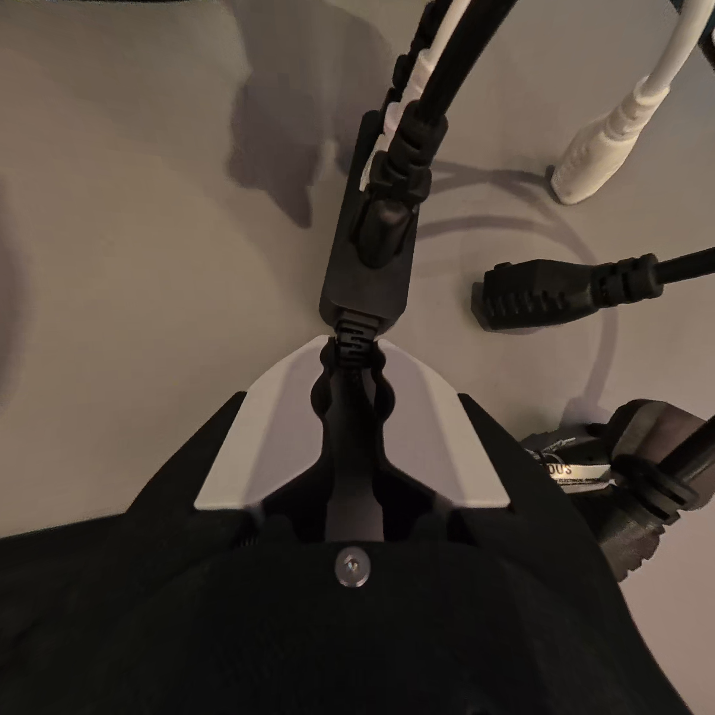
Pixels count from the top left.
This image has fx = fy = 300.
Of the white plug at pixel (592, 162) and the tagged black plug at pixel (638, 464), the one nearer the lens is the tagged black plug.
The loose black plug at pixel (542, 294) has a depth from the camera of 130 millimeters.
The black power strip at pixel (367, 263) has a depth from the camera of 131 millimeters.
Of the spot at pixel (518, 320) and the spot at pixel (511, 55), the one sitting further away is the spot at pixel (511, 55).
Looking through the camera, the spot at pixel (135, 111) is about 176 millimeters away.
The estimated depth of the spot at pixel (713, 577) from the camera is 142 millimeters.
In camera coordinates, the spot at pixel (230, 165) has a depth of 174 millimeters.
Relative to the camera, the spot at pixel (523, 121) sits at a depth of 209 millimeters.
